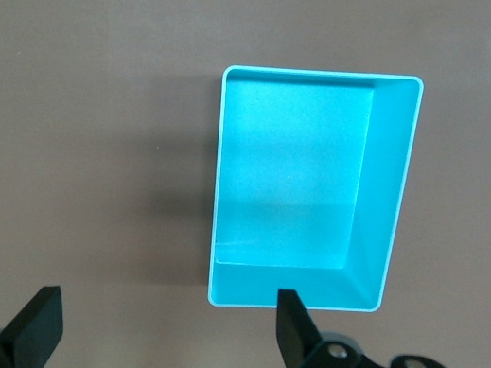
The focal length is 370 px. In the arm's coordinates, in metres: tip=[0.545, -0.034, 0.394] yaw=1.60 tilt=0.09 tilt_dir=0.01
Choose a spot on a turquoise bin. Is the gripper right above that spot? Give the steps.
Turquoise bin: pixel (315, 144)
Going straight down, the gripper lands at: (187, 151)
Error right in the image: about 0.192 m
Error up in the image: about 0.008 m
Image right, in the arm's axes = (cos(yaw), sin(yaw)) = (cos(1.60), sin(1.60)) = (-0.029, 1.000)
Image up, in the arm's axes = (-sin(yaw), cos(yaw)) = (-1.000, -0.029)
Move = error right * image right + error up * image up = 0.192 * (-0.029, 1.000) + 0.008 * (-1.000, -0.029) = (-0.014, 0.192) m
Goal = tip + move = (0.545, -0.034) + (-0.014, 0.192) = (0.531, 0.158) m
Length of the move = sqrt((-0.014)^2 + 0.192^2) = 0.193 m
Lined up (within 0.02 m)? 0.193 >= 0.02, so no
